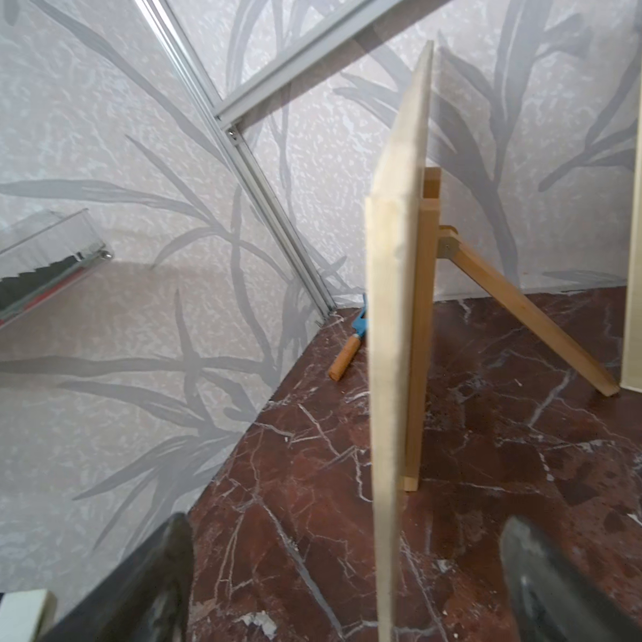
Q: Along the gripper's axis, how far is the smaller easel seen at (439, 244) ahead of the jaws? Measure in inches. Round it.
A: 8 inches ahead.
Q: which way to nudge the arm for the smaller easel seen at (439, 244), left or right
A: Confirmed: right.
